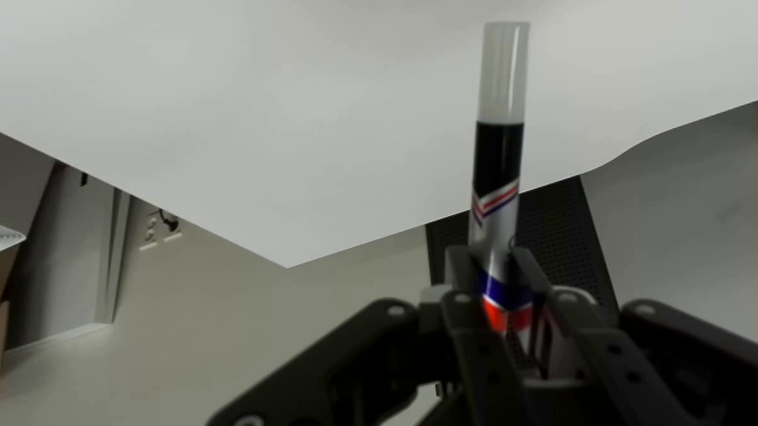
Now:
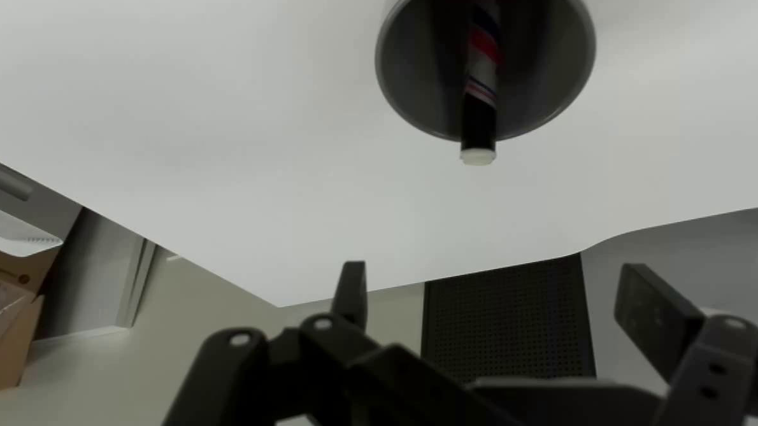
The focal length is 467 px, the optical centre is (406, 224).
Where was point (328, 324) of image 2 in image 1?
on the gripper
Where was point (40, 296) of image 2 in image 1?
[4, 302]
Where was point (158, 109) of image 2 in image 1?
[165, 25]
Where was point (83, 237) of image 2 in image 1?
[43, 237]
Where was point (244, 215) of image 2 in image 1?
[257, 157]
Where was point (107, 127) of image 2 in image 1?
[103, 56]
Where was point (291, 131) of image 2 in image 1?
[316, 41]
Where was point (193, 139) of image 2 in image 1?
[204, 63]
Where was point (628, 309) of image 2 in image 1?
on the gripper
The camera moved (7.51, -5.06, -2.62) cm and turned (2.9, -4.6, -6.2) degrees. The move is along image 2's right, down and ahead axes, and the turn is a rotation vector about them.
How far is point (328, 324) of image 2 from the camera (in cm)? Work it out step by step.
Same point in image 1: it moves with the camera, so can't triangulate
Depth ≈ 11.5 cm
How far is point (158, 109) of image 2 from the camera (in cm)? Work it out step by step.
Same point in image 1: (165, 25)
Lens distortion: small
With the camera's turn undone = (165, 25) rotated by (-2.9, 4.6, 6.2) degrees = (235, 37)
Disparity in x = 235 - 158 = 77 px
Pixels from centre = 235 - 406 = -171 px
Depth = (focal length · move right - pixels from centre · move ahead) / disparity = (467 · 7.51 - (-171) · (-2.62)) / 77 = (3507.17 - 448.02) / 77 = 3059.15 / 77 = 39.7 cm
